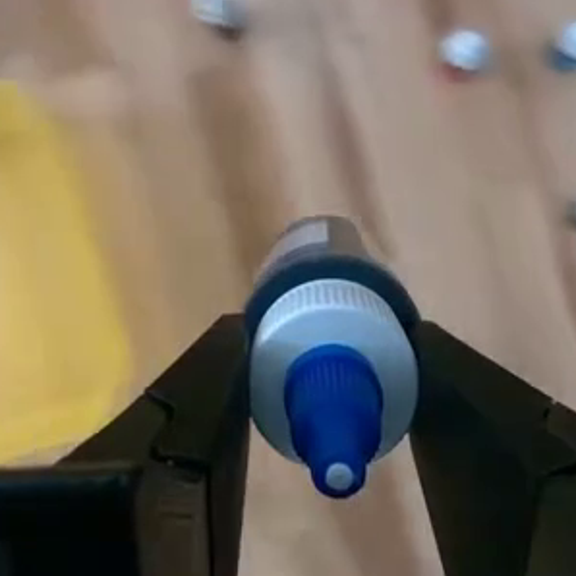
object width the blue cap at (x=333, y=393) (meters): 0.01
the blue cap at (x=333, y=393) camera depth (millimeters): 82
